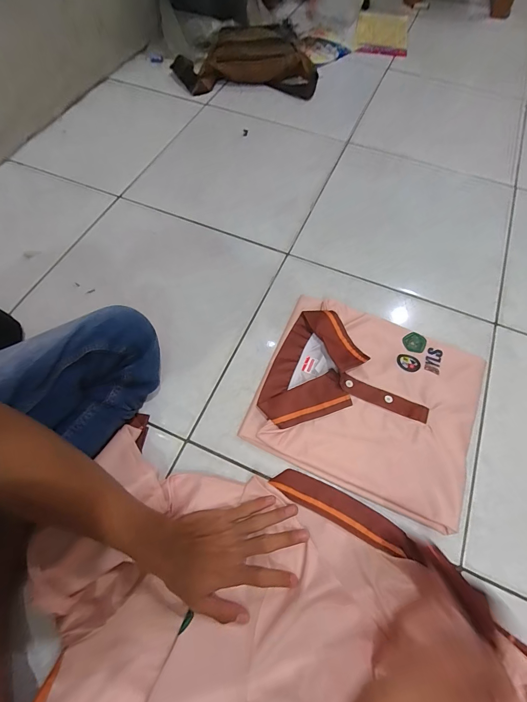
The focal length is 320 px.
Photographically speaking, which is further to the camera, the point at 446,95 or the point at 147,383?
the point at 446,95

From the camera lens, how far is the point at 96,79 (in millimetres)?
908

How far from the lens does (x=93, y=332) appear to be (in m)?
0.414

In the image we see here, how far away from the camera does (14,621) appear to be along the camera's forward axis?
1.176 ft

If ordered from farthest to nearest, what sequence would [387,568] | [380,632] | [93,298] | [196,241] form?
1. [196,241]
2. [93,298]
3. [387,568]
4. [380,632]

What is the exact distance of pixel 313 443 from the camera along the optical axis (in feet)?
1.544

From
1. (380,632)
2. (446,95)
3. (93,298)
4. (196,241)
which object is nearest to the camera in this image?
(380,632)

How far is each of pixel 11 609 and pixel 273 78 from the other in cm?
124.8

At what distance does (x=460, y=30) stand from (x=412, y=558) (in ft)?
5.154

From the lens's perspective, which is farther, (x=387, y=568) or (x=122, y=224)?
(x=122, y=224)

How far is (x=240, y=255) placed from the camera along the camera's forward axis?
2.133ft

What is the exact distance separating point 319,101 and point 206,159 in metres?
0.395

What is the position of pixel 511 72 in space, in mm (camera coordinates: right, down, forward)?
(768, -864, 1000)

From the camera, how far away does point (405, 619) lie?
34.4 cm

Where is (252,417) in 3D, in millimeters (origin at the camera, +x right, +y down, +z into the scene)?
(-17, 101, 494)

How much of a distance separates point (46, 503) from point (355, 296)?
547 millimetres

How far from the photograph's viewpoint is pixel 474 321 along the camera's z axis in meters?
0.586

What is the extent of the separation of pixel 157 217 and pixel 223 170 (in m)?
0.222

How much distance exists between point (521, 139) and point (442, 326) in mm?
740

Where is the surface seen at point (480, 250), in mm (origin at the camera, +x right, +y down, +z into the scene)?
(434, -203, 647)

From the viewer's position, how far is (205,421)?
49.5 cm

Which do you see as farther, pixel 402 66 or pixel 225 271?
pixel 402 66

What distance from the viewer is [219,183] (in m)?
0.774
